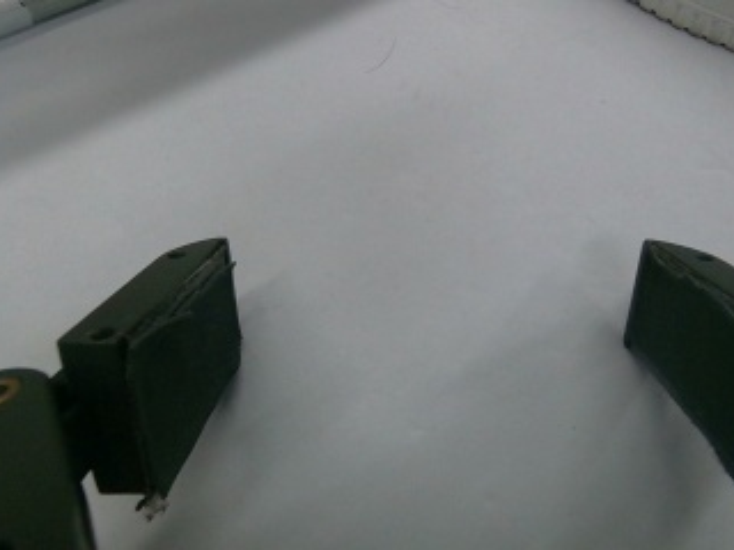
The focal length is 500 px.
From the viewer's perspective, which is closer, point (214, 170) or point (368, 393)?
point (368, 393)

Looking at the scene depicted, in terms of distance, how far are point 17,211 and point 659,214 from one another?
15.2 centimetres

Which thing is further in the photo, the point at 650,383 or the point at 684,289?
the point at 650,383

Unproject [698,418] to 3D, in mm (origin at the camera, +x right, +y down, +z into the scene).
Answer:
(49, 21, 71)

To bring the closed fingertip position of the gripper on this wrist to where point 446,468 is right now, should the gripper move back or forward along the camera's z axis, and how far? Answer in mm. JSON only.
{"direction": "back", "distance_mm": 17}

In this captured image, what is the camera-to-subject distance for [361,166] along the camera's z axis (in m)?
0.12

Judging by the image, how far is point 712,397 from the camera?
0.219ft

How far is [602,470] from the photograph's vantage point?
0.09 meters

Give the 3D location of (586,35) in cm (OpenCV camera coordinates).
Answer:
(6.4, -7.0, 14.0)

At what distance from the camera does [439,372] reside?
0.10 m

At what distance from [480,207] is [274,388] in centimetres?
6.2

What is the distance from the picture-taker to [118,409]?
6.3 cm

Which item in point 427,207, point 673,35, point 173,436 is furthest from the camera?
point 673,35

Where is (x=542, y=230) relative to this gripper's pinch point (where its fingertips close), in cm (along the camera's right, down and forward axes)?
(2.3, -1.2, 0.3)

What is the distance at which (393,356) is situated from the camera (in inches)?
4.05

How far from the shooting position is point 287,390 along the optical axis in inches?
3.97

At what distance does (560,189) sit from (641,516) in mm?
72

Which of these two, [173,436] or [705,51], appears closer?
[173,436]

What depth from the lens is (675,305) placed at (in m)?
0.07

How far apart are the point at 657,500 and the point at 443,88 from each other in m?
0.11

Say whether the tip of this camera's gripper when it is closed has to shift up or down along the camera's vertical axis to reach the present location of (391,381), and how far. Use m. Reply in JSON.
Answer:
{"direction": "down", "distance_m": 0.020}

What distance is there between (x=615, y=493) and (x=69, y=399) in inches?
3.57

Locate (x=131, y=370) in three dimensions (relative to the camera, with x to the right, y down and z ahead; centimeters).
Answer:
(-2.8, 1.2, 6.2)

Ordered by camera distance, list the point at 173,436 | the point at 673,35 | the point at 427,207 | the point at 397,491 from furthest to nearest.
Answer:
1. the point at 673,35
2. the point at 427,207
3. the point at 397,491
4. the point at 173,436

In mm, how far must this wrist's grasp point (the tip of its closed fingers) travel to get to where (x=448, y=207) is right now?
19

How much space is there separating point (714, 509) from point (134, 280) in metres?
0.11

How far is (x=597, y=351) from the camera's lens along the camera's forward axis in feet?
0.33
